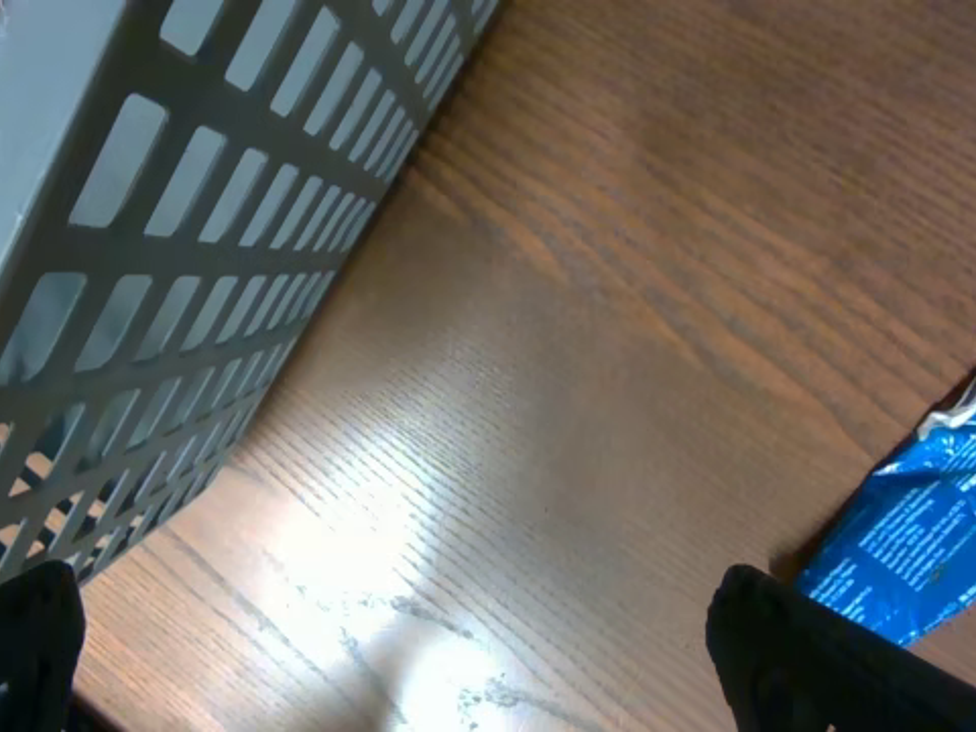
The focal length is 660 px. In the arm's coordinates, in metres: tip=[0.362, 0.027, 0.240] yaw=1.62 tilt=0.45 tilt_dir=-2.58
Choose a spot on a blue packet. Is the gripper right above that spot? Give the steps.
Blue packet: pixel (936, 531)
Where the gripper would land: (501, 399)
Error right in the picture: about 0.184 m
Error up in the picture: about -0.046 m
Picture right, in the arm's axes = (cos(yaw), sin(yaw)) = (cos(1.62), sin(1.62)) = (-0.049, 0.999)
Picture up, in the arm's axes = (-sin(yaw), cos(yaw)) = (-0.999, -0.049)
Move = error right * picture right + error up * picture up = 0.184 * (-0.049, 0.999) + (-0.046) * (-0.999, -0.049) = (0.037, 0.186) m
Target = tip + move = (0.362, 0.027) + (0.037, 0.186) = (0.399, 0.213) m
Length of the move = sqrt(0.037^2 + 0.186^2) = 0.190 m
Lined up (within 0.02 m)? 0.190 >= 0.02, so no
